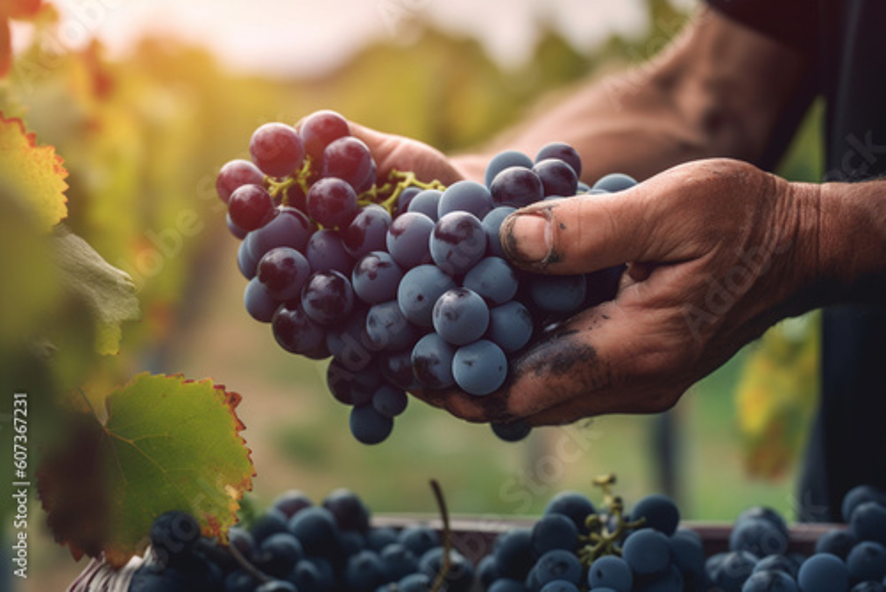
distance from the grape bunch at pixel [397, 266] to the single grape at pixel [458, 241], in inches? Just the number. 1.5
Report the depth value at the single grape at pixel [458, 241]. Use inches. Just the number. 22.8
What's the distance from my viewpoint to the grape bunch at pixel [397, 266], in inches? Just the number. 23.8
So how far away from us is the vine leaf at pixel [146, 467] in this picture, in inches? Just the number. 23.1
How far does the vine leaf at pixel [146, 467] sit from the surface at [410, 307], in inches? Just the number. 5.0
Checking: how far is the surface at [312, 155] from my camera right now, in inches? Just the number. 25.1
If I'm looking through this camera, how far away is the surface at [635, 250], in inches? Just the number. 23.6
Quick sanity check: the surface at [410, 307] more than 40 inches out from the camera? Nope.
